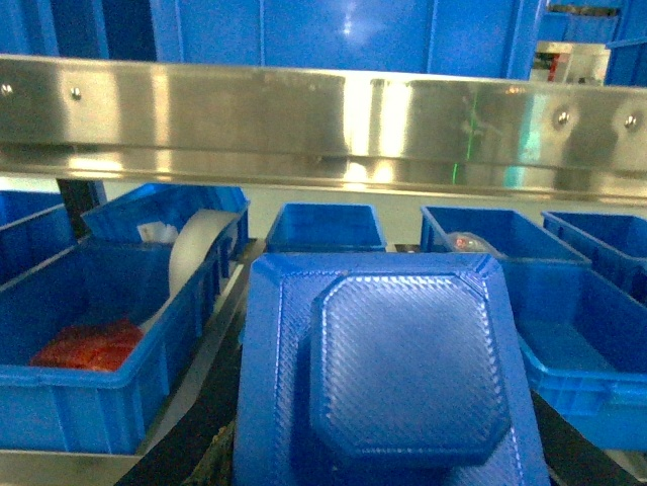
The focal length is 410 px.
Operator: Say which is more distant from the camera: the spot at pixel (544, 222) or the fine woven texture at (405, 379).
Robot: spot at pixel (544, 222)
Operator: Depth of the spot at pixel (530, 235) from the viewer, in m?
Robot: 1.293
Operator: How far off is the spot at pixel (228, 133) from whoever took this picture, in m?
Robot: 0.336
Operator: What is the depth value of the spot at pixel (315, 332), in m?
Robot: 0.061
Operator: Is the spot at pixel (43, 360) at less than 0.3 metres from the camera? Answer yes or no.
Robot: No.
